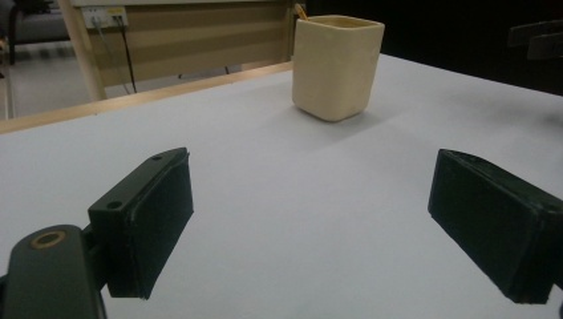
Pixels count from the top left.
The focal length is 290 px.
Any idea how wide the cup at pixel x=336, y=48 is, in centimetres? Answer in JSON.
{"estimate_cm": 9.7}

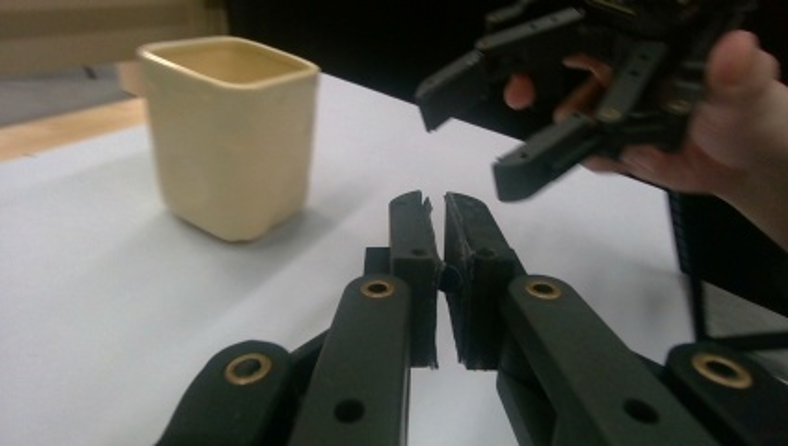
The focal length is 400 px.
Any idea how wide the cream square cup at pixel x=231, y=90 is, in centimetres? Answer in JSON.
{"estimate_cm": 9.7}

